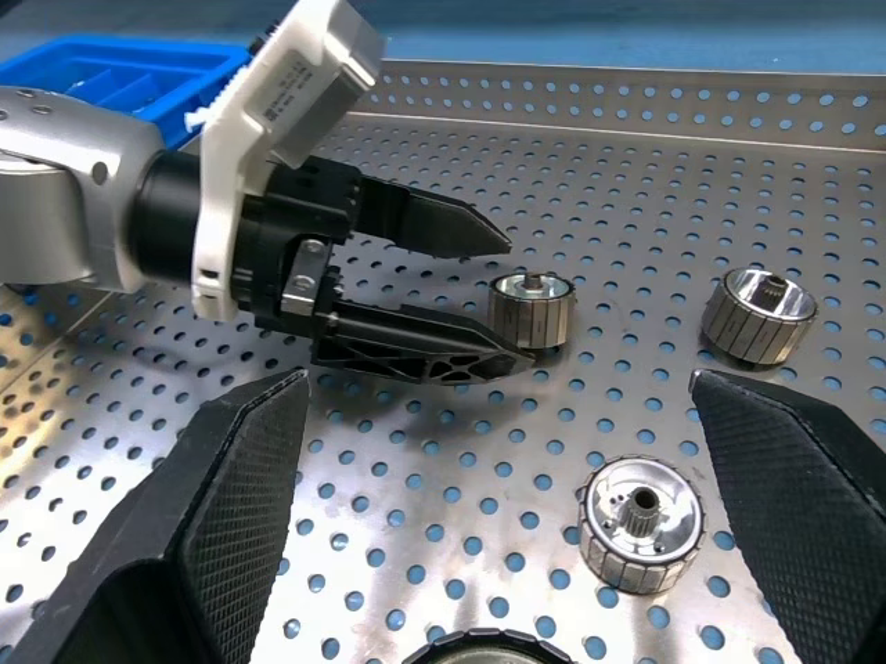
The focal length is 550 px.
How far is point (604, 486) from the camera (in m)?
0.165
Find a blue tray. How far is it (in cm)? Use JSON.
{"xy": [128, 82], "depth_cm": 45.8}
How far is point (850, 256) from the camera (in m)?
0.244
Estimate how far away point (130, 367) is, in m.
0.264
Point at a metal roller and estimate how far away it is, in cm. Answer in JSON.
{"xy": [757, 317], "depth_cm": 19.5}
